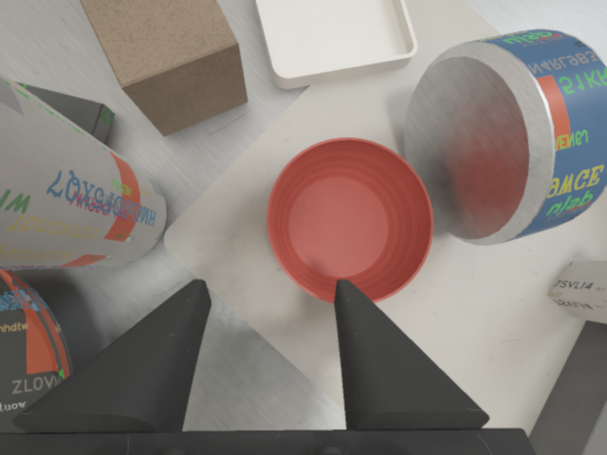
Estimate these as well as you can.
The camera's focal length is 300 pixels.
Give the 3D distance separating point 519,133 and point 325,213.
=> 9.1 centimetres
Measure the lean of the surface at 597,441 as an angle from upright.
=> 90°
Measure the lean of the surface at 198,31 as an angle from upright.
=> 90°
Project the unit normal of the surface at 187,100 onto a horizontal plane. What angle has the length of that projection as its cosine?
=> 0°
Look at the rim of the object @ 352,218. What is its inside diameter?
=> 7.5 centimetres
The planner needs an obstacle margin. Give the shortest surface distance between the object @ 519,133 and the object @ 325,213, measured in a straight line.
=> 0.8 centimetres
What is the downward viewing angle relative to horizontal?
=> 81°
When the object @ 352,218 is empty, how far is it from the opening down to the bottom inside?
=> 2.8 centimetres
